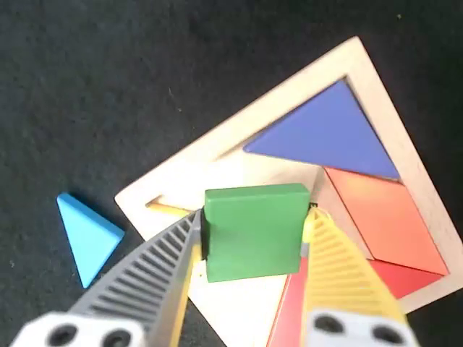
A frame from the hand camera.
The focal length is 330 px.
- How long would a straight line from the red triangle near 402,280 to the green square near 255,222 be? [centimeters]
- 8.6 centimeters.
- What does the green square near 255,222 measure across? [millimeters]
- 36 millimeters.
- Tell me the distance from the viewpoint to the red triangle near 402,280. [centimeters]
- 15.4 centimeters.
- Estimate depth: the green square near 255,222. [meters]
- 0.121 meters.
